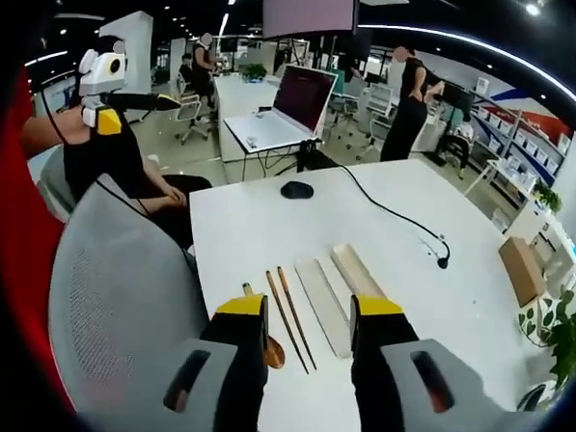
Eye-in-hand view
Which one is closer up, the spot at pixel (x=374, y=104) or the spot at pixel (x=408, y=179)?
spot at pixel (x=408, y=179)
Do you think the spot at pixel (x=448, y=175) or the spot at pixel (x=164, y=159) is closer to the camera?
spot at pixel (x=164, y=159)
Is the camera more than 3 m away from the spot at pixel (x=357, y=52)? Return a boolean.
False
ok so the spot at pixel (x=237, y=86) and the spot at pixel (x=442, y=102), which one is further away from the camera in this shot
spot at pixel (x=442, y=102)
